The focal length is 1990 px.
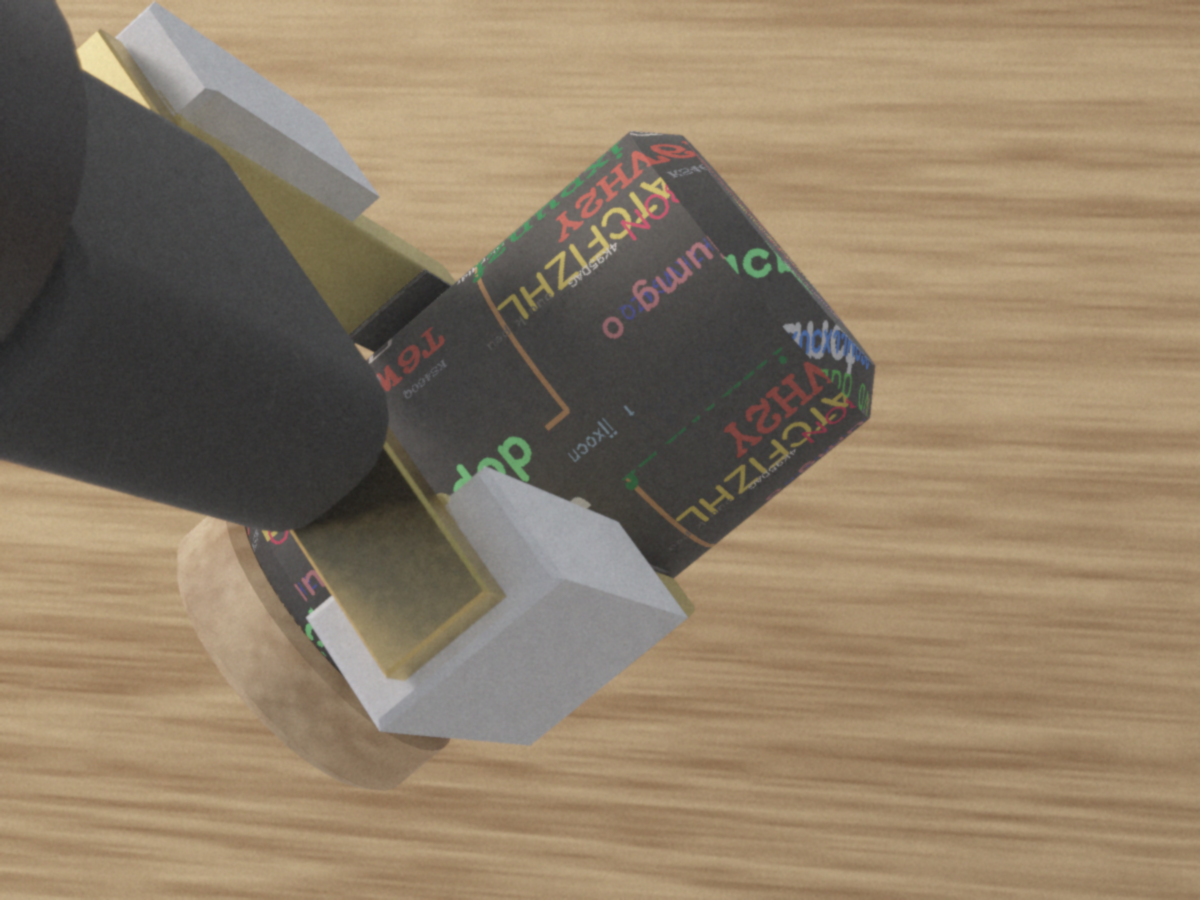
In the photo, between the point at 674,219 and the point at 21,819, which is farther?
the point at 21,819

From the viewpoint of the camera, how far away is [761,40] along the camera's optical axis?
2.143 feet

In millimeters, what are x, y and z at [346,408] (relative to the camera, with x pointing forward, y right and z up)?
(224, -29, 5)

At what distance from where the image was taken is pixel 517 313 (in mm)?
307

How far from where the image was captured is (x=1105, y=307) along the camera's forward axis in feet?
2.14

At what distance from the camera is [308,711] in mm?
316

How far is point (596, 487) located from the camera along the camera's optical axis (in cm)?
30.5

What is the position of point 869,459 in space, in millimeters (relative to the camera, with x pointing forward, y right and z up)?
(676, 92, -3)

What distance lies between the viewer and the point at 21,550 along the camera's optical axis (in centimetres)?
73.9

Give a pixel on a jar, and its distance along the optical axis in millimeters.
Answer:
(571, 395), 302 millimeters

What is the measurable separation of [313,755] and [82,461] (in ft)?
0.44

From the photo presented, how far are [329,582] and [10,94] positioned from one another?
0.09 m

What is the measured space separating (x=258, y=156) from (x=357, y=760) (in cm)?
10.2

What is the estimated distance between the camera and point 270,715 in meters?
0.32

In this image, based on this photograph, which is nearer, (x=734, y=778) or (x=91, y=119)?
(x=91, y=119)

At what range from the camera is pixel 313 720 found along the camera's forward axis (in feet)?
1.04

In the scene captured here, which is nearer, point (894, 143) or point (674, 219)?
point (674, 219)

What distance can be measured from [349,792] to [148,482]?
548mm
